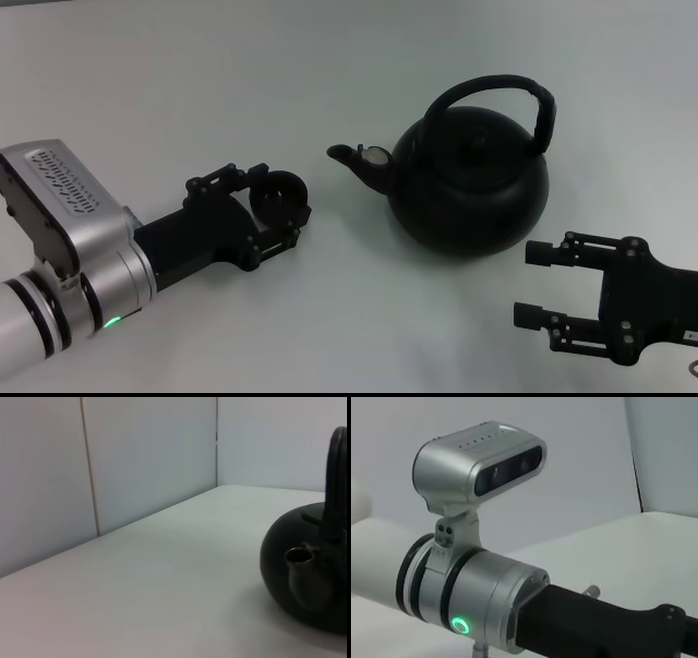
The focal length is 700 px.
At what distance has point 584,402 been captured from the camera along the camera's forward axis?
97.1 cm

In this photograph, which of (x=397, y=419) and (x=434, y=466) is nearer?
(x=434, y=466)

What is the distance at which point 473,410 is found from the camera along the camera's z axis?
0.908 m

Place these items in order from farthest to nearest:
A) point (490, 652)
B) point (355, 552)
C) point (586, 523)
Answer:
point (586, 523)
point (490, 652)
point (355, 552)

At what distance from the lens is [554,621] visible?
424mm

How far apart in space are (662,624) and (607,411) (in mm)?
616

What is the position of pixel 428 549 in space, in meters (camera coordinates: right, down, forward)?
(-0.062, 0.014, 0.465)

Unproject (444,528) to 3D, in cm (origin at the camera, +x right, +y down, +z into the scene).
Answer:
(-5.0, 0.0, 44.6)

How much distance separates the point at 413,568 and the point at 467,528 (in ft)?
0.148

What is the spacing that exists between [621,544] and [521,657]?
0.332 metres

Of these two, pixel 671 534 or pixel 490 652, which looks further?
pixel 671 534

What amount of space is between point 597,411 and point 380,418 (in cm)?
29.9

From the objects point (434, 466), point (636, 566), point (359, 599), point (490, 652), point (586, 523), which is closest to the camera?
point (434, 466)

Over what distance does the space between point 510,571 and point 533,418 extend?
1.735 ft

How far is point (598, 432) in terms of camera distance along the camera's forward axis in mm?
987

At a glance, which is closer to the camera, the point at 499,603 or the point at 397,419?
the point at 499,603

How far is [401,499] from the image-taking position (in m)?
0.887

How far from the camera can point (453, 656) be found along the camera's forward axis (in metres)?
0.617

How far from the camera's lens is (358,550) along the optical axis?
0.479 metres

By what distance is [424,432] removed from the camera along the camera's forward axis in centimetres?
88.6

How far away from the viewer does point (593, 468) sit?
3.257ft

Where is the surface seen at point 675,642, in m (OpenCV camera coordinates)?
(0.089, 0.068, 0.410)

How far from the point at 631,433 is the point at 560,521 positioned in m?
0.166
